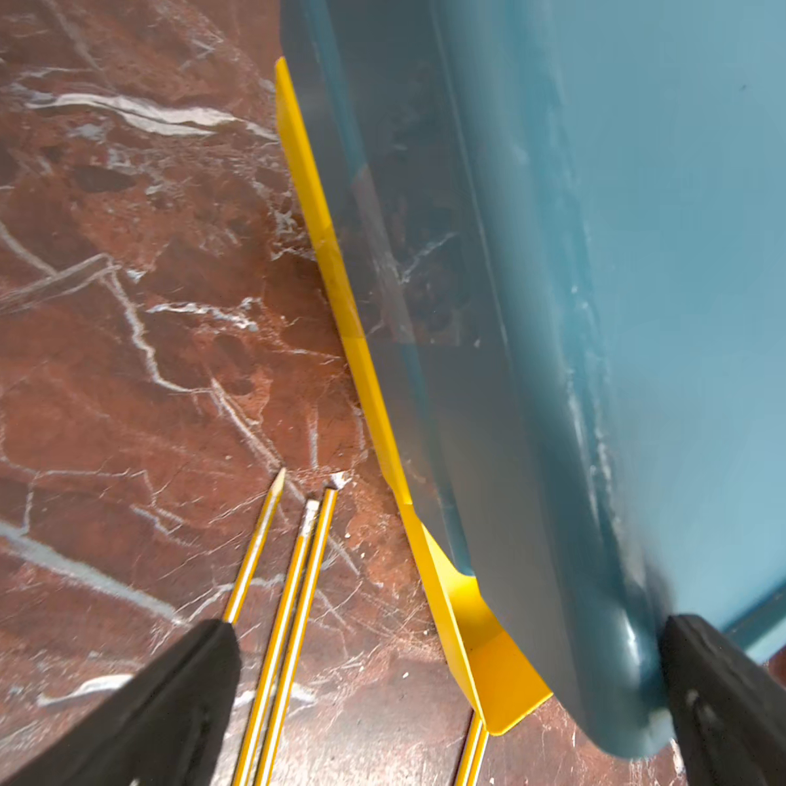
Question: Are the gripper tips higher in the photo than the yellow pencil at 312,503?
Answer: No.

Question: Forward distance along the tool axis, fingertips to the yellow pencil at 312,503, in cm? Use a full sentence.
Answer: The axial distance from the jaws to the yellow pencil at 312,503 is 14.5 cm.

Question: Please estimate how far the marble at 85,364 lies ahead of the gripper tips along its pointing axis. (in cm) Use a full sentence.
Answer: To be level with the marble at 85,364, the gripper must still advance 14.5 cm.

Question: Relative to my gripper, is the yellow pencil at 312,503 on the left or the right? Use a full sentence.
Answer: For alignment with the yellow pencil at 312,503, the direction of travel is left.

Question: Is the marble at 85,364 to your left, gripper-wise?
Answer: Yes.

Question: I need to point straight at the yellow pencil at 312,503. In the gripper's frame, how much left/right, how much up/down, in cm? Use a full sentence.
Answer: Aligning the claw with the yellow pencil at 312,503 in the gripper frame takes 8.1 cm to the left and 8.7 cm down.

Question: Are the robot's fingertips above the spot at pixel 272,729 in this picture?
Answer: Yes.

